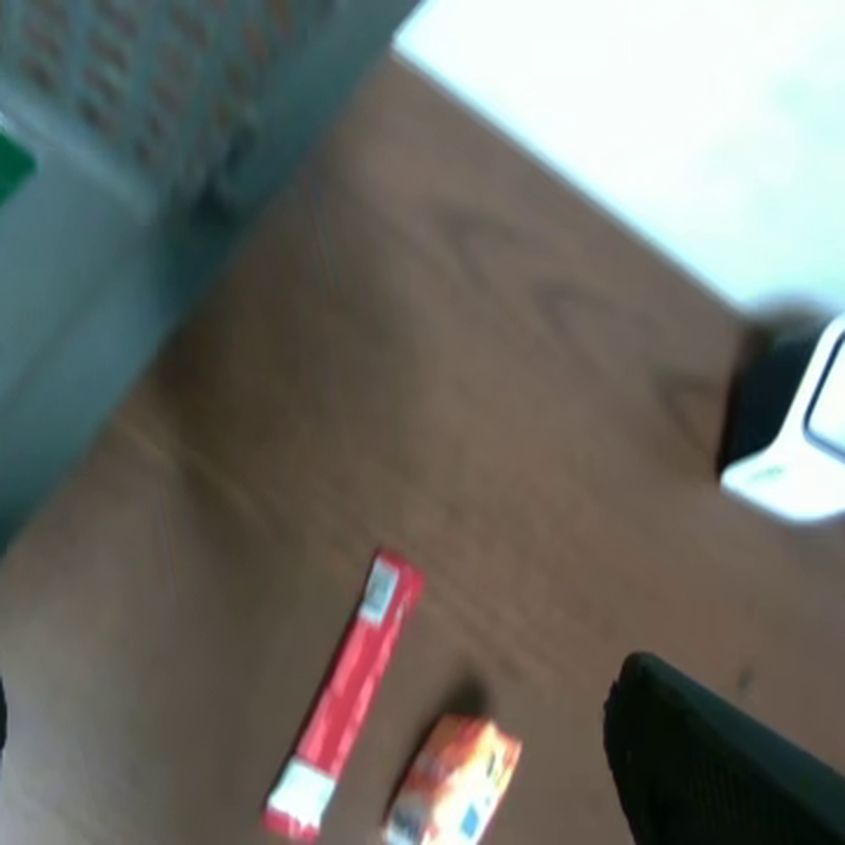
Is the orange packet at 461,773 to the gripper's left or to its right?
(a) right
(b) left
(a)
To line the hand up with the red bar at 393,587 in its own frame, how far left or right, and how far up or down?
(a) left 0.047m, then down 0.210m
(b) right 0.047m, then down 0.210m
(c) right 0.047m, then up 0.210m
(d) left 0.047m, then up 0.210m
(b)
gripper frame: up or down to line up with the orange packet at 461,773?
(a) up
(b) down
(b)
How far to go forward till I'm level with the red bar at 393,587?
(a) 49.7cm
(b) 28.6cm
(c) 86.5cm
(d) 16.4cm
(b)
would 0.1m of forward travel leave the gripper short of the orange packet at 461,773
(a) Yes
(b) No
(a)
